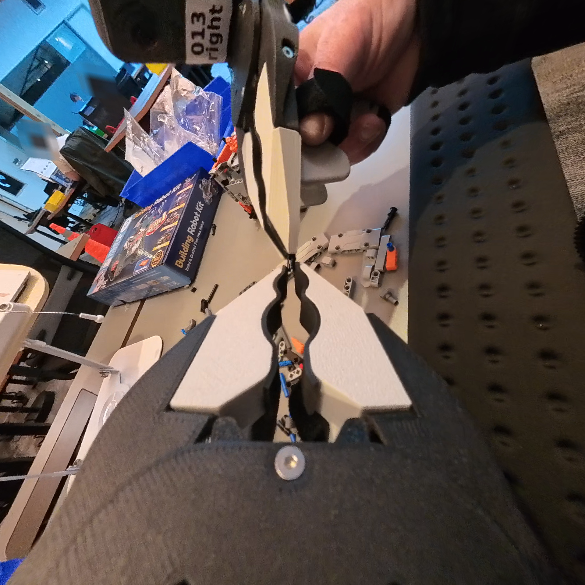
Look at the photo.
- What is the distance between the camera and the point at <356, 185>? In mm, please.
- Approx. 302 mm
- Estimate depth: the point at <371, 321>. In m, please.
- Approx. 0.091 m
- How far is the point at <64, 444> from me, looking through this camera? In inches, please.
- Approx. 17.4 in
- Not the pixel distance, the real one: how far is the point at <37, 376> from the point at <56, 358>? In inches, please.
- Approx. 3.9 in
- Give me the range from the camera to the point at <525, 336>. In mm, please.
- Approx. 144 mm
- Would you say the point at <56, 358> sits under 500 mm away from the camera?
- Nope
